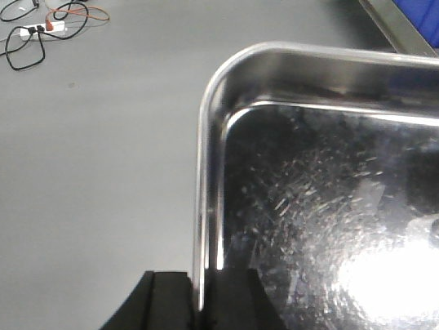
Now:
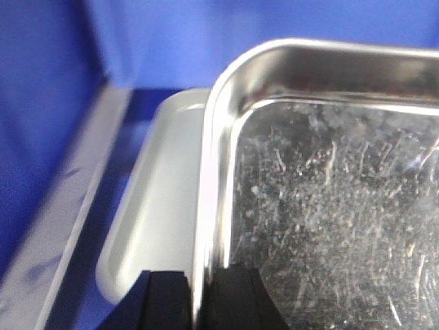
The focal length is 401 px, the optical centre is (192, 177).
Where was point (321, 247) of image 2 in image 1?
[308, 243]
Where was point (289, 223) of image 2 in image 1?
[278, 222]
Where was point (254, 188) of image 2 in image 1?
[244, 188]
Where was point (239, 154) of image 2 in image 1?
[228, 155]
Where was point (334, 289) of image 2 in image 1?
[323, 284]
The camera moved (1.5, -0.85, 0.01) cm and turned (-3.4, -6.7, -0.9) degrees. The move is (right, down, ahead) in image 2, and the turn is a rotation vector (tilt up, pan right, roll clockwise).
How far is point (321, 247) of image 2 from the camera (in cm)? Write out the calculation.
In image 1: (308, 243)
Lens distortion: small
Corrected for the turn = (308, 243) rotated by (3.4, 6.7, 0.9) degrees = (359, 223)
Shift in x = 359 - 321 = 38 px
Pixels from centre = 359 - 192 = 167 px
Depth = (focal length · move right - pixels from centre · move ahead) / shift = (401 · 1.5 - 167 · 0.01) / 38 = (601.5 - 1.67) / 38 = 599.83 / 38 = 15.8 cm
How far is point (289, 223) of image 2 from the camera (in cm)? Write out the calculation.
In image 1: (278, 222)
Lens distortion: small
Corrected for the turn = (278, 222) rotated by (3.4, 6.7, 0.9) degrees = (327, 201)
Shift in x = 327 - 289 = 38 px
Pixels from centre = 327 - 192 = 135 px
Depth = (focal length · move right - pixels from centre · move ahead) / shift = (401 · 1.5 - 135 · 0.01) / 38 = (601.5 - 1.35) / 38 = 600.15 / 38 = 15.8 cm
